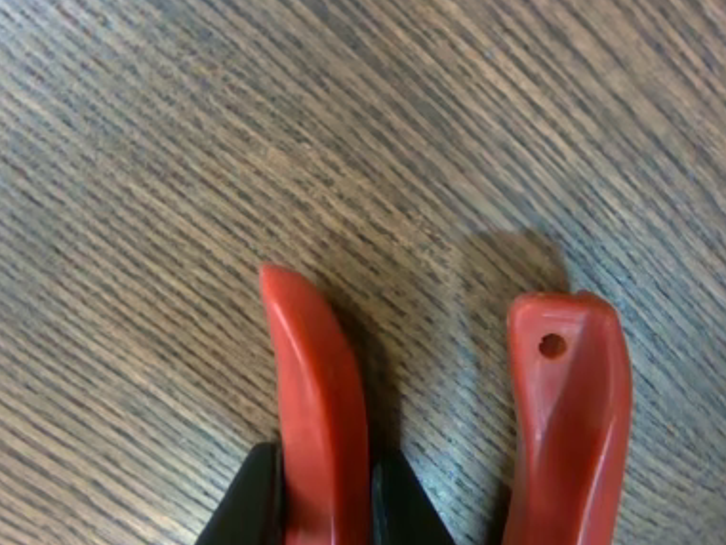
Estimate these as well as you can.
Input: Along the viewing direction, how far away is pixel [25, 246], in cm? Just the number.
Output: 8.4
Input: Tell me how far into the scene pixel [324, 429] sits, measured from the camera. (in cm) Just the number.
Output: 8.3
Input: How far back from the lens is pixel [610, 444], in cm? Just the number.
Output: 9.0
